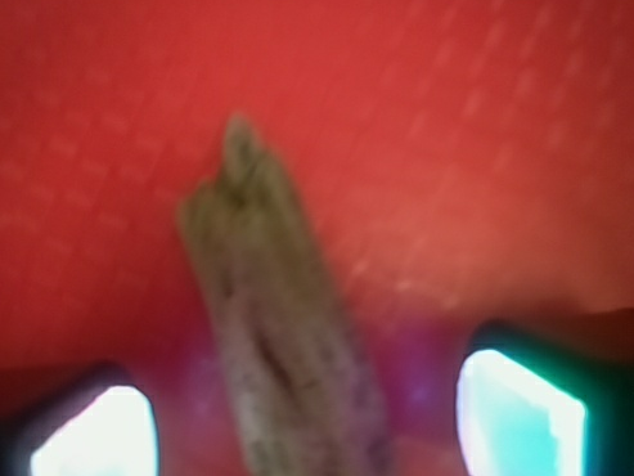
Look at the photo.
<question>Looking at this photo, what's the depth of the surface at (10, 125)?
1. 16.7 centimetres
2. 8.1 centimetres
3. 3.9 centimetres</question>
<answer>2</answer>
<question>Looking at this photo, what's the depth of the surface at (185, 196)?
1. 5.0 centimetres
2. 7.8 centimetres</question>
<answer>2</answer>
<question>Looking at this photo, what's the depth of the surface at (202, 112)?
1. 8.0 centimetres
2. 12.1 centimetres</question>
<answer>1</answer>
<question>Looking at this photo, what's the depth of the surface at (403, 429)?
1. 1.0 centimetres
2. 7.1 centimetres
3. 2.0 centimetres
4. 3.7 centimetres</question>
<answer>2</answer>
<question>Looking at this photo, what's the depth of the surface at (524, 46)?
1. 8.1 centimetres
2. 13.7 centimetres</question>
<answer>1</answer>
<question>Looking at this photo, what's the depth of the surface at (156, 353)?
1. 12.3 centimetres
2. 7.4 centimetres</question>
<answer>2</answer>
